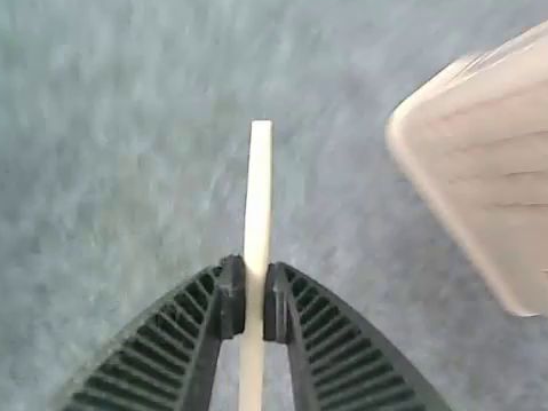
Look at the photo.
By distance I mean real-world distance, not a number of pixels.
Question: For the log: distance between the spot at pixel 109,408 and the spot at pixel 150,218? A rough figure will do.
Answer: 0.19 m

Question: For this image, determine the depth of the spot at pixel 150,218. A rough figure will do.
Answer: 0.27 m

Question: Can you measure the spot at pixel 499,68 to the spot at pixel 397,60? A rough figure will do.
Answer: 0.12 m

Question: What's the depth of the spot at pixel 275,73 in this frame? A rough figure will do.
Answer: 0.28 m

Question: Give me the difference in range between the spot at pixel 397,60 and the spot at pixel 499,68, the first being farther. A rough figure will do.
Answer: 0.11 m

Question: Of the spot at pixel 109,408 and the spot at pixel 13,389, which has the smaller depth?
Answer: The spot at pixel 109,408

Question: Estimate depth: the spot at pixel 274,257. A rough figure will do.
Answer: 0.28 m

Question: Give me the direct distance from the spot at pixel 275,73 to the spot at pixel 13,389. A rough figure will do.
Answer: 0.20 m

